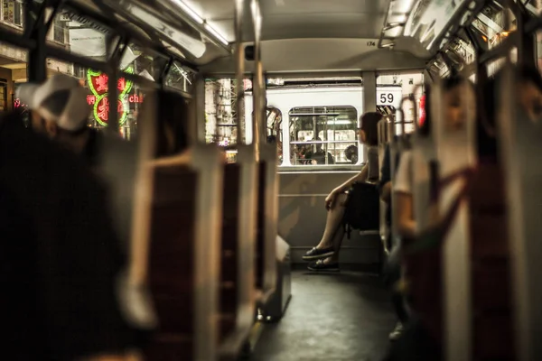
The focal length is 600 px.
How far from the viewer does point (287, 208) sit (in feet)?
22.7

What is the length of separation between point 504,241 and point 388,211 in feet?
8.99

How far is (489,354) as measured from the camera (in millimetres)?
1859

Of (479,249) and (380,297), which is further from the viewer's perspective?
(380,297)

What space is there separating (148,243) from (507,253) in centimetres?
135

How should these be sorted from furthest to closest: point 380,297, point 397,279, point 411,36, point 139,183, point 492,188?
1. point 411,36
2. point 380,297
3. point 397,279
4. point 139,183
5. point 492,188

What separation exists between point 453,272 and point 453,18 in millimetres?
3707

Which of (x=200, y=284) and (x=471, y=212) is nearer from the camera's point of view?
(x=471, y=212)

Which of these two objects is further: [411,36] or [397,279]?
[411,36]

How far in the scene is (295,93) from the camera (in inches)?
267

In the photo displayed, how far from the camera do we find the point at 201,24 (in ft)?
19.5

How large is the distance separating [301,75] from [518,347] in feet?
17.6

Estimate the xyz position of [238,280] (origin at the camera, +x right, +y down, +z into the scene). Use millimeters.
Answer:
(-170, 528, 3180)

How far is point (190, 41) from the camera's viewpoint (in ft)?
19.9

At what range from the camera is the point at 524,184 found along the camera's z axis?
5.66 ft

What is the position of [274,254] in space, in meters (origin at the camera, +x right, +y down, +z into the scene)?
(0.02, 0.48, 3.86)

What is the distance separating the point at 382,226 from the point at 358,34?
2.56m

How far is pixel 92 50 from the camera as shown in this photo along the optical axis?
4613mm

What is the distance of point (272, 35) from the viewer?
22.2 feet

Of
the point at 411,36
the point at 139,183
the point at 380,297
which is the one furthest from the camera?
the point at 411,36

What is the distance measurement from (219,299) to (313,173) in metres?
3.69

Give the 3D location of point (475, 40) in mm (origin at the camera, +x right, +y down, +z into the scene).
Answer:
(1692, -1162, 4973)

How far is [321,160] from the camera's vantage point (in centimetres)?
682
